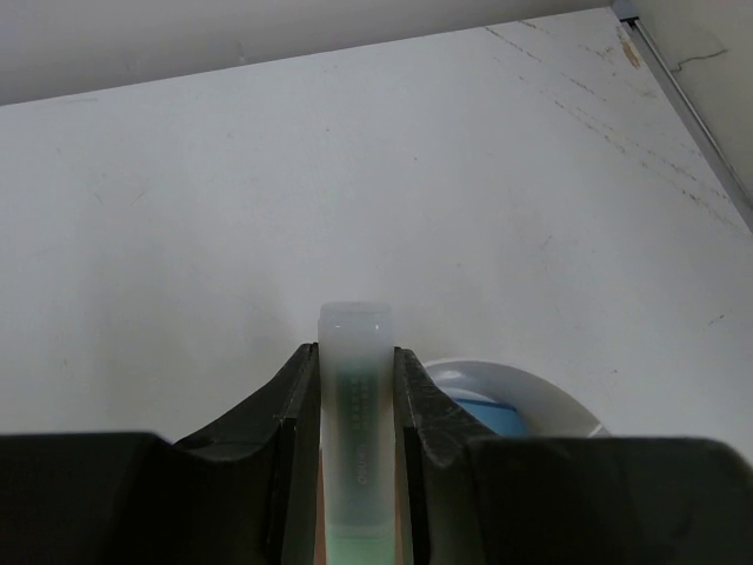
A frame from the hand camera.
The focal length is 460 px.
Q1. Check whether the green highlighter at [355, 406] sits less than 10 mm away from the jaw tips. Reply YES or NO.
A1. NO.

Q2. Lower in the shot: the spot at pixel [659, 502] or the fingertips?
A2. The spot at pixel [659, 502].

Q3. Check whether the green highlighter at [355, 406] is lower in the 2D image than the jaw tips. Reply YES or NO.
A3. YES.

